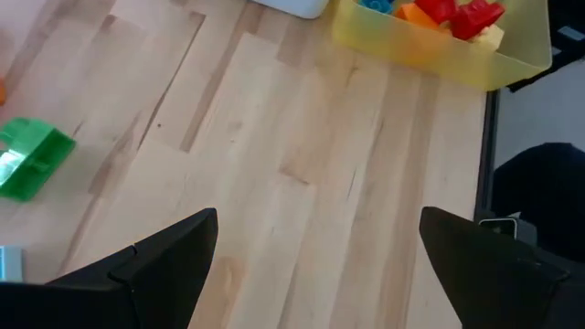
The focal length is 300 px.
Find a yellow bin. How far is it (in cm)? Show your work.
Position in the image: (370, 31)
Edges: (346, 45), (549, 45)
Apparent size = 549 − 346 = 203 px
Real size ≈ 22.8 cm
Depth = focal length × real size ÷ apparent size = 300 × 22.8 ÷ 203 = 33.7 cm
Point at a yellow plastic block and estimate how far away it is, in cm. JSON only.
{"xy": [490, 37], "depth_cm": 37.1}
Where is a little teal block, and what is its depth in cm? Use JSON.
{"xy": [15, 260], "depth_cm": 22.5}
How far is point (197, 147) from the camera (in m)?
0.29
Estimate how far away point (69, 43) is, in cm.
28.6
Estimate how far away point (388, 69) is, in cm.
36.3
